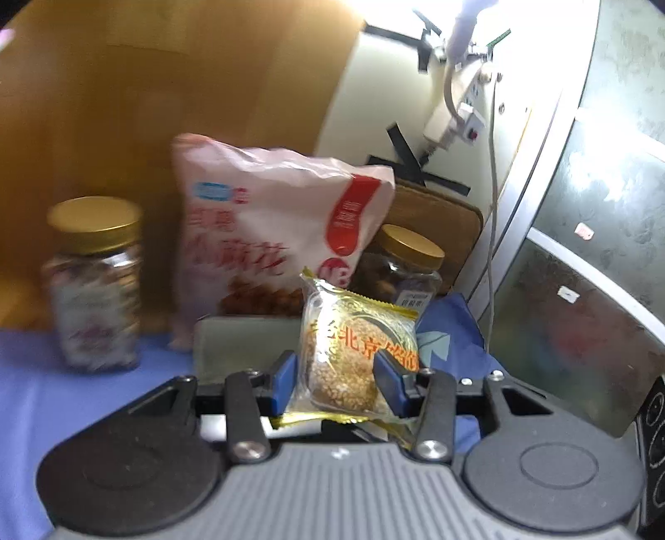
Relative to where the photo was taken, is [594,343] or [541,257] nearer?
[594,343]

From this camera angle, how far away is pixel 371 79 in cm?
31.0

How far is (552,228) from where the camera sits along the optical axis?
0.469m

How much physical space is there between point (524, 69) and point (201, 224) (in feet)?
1.995

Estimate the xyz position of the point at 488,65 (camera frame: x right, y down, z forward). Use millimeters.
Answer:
(194, -289, 295)

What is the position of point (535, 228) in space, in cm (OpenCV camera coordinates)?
(37.0, -10.8, 49.9)

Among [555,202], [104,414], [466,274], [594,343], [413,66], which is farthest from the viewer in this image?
[466,274]

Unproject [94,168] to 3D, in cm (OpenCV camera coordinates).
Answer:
(-23.8, -11.4, 21.3)

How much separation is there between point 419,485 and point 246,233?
258mm

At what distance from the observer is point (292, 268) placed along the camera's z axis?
0.301m

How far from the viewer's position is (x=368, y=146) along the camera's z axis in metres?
0.361

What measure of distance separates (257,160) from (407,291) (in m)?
0.228

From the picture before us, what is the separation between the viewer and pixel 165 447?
2.14 inches

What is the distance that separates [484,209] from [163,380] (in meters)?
0.591

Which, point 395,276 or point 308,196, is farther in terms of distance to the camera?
point 395,276

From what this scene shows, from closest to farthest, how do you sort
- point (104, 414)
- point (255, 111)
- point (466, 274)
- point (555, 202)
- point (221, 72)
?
point (104, 414) < point (221, 72) < point (255, 111) < point (555, 202) < point (466, 274)

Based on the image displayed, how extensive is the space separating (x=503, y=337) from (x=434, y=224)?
283 millimetres

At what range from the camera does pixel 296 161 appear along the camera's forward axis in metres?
0.284

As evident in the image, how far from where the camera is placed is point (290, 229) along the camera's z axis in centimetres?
29.2

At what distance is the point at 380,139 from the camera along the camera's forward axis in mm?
364

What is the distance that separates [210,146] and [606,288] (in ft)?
1.983

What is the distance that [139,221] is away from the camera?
267 millimetres

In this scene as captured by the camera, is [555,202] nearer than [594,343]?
No
